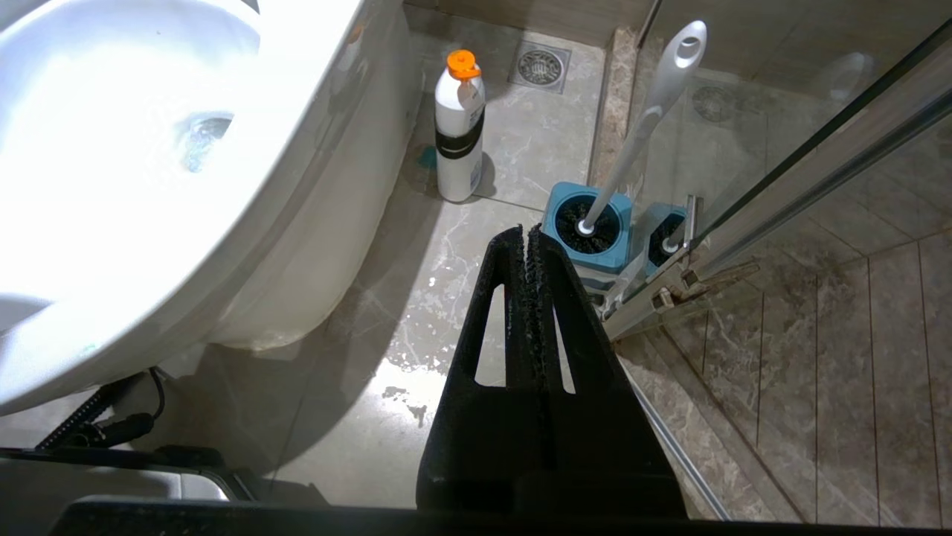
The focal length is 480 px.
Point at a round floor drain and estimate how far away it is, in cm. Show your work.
Location: (540, 65)
Edges: (518, 67), (561, 67)
Apparent size = 561 - 518 = 43 px
True size ≈ 7.7 cm
Depth = focal length × true size / apparent size = 480 × 7.7 / 43 = 86.0 cm
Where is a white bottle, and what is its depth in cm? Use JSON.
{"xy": [461, 91], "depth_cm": 51.6}
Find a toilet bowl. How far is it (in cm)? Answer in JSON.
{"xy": [206, 120], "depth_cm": 53.3}
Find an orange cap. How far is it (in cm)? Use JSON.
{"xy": [461, 60], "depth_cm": 49.5}
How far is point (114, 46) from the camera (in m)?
0.465
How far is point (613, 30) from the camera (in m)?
0.809
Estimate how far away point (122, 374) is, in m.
0.320
